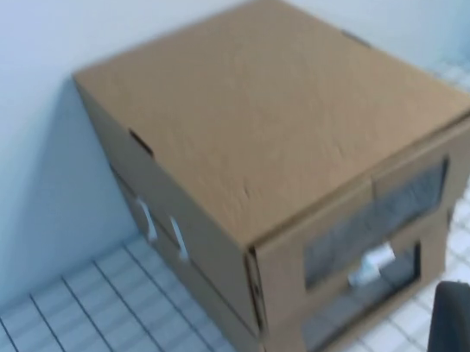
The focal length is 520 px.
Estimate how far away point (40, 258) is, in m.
0.724
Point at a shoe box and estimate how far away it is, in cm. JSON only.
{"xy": [276, 135], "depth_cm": 49.1}
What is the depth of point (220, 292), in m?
0.543
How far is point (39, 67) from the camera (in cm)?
56.9
